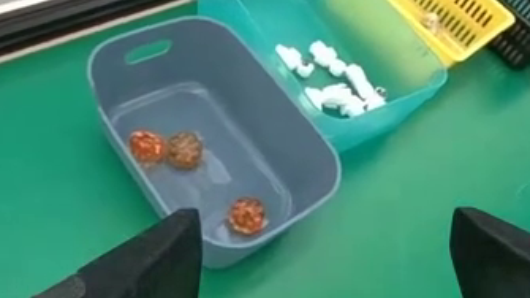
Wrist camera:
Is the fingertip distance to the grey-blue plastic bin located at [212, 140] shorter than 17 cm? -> No.
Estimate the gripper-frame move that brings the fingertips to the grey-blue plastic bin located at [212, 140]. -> Left: 59 mm / down: 66 mm / forward: 247 mm.
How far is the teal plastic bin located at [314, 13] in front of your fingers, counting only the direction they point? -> 396 mm.
